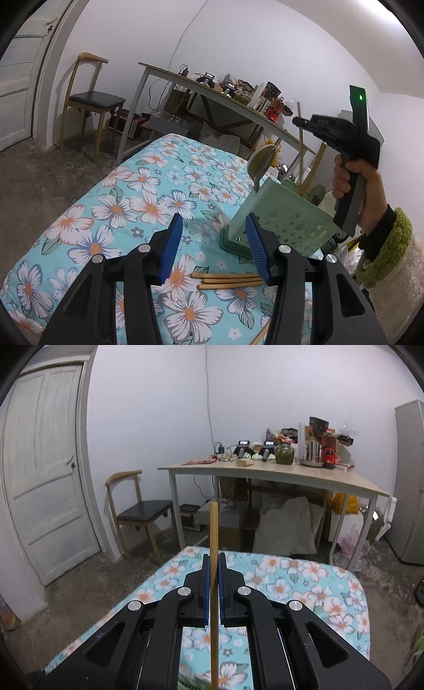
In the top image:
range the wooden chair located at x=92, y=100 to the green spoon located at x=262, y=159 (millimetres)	1081
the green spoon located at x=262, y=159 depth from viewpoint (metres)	0.229
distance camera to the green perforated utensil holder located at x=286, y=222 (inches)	9.0
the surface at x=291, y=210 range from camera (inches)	8.6
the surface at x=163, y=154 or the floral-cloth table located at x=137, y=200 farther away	surface at x=163, y=154
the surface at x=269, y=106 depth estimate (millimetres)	1206
